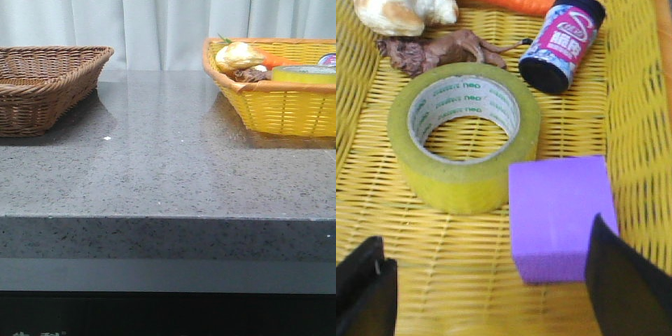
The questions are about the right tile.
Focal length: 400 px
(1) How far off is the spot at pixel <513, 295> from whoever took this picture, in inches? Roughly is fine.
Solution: 10 in
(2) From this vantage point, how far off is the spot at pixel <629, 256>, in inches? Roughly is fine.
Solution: 4 in
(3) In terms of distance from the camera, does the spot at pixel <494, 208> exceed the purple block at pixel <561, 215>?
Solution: yes
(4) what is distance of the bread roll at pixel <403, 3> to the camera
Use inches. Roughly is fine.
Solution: 13 in
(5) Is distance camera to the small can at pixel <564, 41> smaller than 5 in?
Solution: no
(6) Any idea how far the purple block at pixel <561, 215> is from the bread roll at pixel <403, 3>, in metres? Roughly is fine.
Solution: 0.22 m
